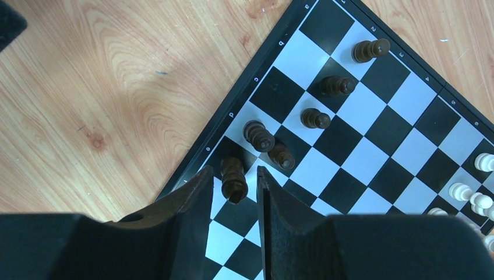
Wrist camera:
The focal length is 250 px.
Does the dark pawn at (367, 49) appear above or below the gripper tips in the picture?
The dark pawn at (367, 49) appears above the gripper tips in the picture.

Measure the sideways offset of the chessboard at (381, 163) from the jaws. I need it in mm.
It's 123 mm right.

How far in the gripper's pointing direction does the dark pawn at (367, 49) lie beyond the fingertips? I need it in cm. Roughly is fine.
About 8 cm along the axis.

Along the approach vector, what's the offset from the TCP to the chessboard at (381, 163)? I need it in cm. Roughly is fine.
Looks like 4 cm.

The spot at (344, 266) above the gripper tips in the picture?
No.

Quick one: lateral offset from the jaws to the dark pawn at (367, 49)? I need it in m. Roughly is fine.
Should be 0.09 m right.

